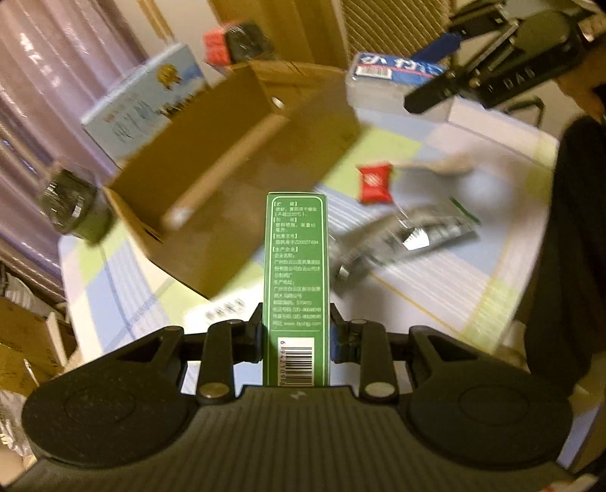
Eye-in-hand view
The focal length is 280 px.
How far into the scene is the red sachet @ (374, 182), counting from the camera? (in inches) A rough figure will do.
14 in
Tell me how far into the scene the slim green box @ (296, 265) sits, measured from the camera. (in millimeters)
124 mm
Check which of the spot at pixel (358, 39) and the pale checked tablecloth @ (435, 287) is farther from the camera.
The spot at pixel (358, 39)
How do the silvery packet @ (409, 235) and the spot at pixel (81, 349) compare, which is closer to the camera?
The silvery packet @ (409, 235)
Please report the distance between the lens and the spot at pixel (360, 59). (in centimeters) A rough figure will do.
19 cm
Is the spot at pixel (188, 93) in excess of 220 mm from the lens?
Yes
